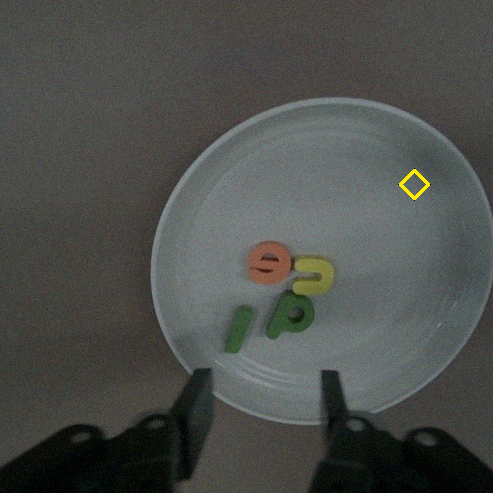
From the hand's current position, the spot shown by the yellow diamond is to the right.
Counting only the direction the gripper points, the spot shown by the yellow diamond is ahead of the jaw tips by 80 mm.
